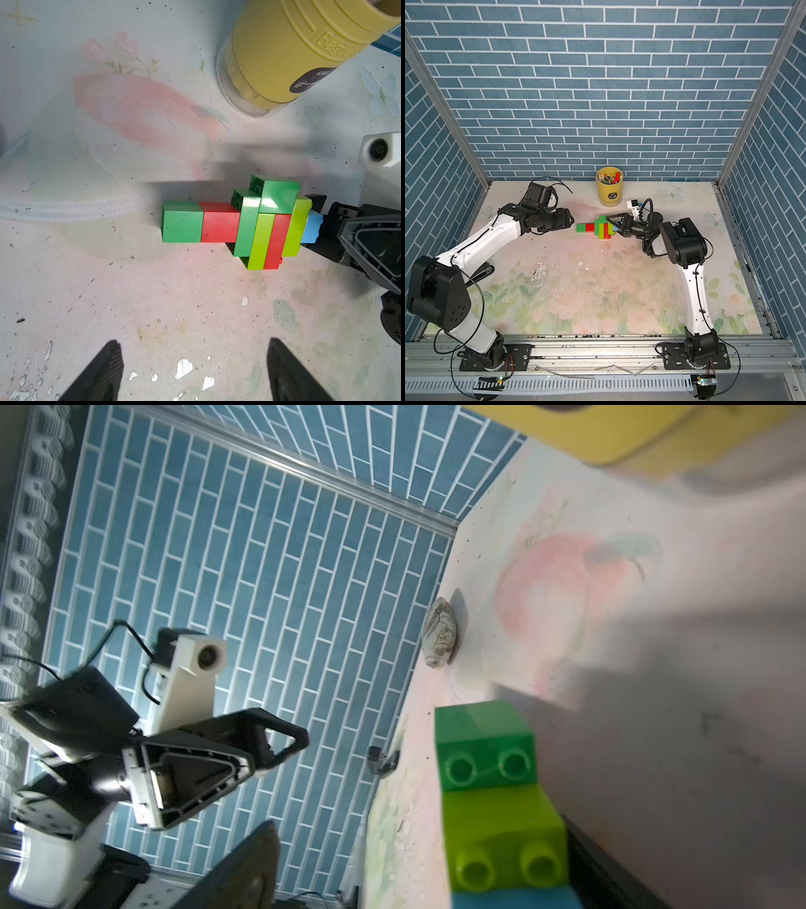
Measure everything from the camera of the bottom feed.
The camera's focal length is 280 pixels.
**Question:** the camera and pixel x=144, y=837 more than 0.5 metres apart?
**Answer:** Yes.

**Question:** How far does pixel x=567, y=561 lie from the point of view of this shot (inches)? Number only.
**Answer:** 7.0

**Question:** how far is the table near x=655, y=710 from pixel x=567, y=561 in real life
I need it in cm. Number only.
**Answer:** 11.0

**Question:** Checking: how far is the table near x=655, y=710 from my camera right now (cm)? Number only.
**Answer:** 10.0

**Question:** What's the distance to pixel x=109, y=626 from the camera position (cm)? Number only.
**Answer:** 67.6

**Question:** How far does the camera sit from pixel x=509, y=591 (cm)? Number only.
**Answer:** 25.3

